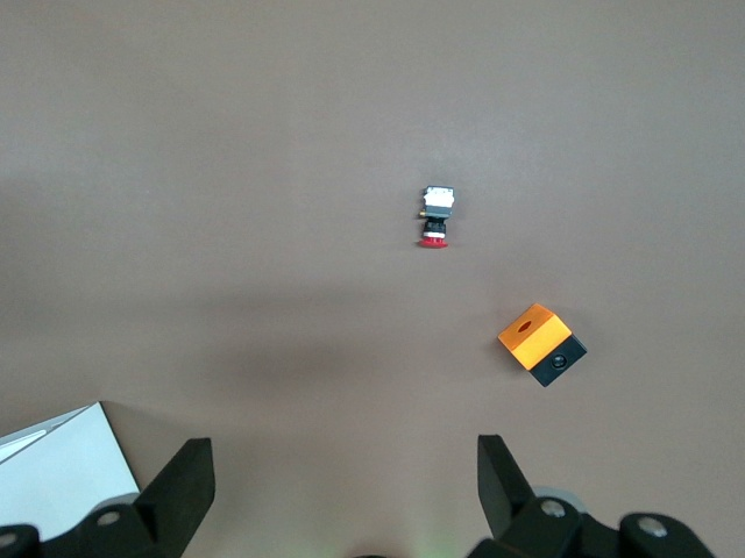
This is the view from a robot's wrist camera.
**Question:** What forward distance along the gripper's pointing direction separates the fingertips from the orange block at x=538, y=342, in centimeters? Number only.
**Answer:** 38.2

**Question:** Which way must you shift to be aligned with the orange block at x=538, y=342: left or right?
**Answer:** right

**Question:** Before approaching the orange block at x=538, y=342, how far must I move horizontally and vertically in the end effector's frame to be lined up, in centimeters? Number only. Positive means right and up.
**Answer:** (21.5, -6.1)

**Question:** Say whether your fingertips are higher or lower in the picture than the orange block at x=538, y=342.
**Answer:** lower

